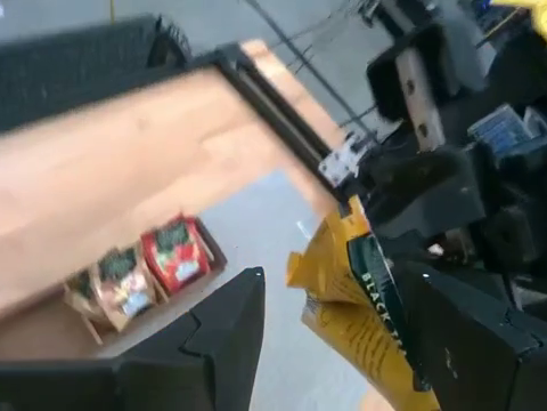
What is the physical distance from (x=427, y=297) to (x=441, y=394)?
0.022 m

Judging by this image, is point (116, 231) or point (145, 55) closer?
point (116, 231)

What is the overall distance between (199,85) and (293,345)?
1.556 feet

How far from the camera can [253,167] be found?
2.135 ft

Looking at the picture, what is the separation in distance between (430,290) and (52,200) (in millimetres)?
481

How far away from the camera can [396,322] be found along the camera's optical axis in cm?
9.0

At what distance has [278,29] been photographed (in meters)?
2.327

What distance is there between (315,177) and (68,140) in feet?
1.352

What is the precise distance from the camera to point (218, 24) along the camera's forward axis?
2.142m

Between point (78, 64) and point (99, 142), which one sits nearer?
point (99, 142)

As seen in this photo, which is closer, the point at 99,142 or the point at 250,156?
the point at 99,142

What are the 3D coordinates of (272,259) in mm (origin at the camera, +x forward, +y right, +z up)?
(576, 0, -84)

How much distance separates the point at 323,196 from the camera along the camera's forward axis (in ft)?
2.306

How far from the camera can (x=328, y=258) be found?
0.110 meters

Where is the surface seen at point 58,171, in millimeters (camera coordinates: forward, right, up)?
(479, -269, 42)

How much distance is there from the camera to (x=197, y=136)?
62.0 centimetres

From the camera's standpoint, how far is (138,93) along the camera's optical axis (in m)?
0.602
